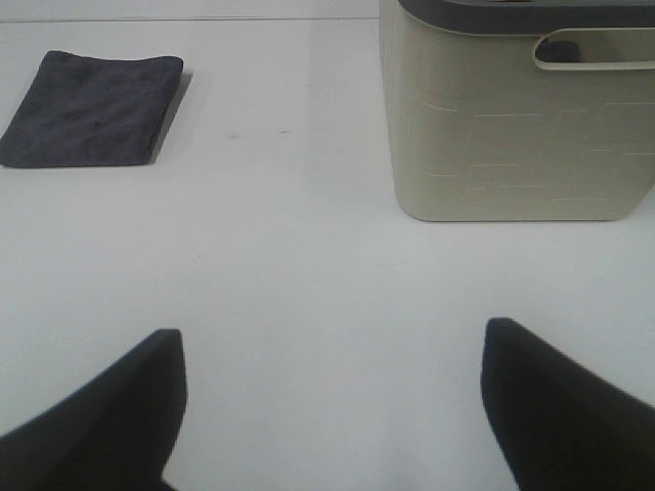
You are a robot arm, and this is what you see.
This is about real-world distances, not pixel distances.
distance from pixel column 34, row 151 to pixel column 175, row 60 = 0.18 m
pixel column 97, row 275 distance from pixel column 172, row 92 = 0.23 m
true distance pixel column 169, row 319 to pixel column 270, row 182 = 0.16 m
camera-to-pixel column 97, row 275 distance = 0.43 m
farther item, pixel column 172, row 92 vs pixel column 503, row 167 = pixel column 172, row 92
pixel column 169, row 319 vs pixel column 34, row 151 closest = pixel column 169, row 319
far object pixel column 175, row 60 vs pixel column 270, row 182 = pixel column 175, row 60
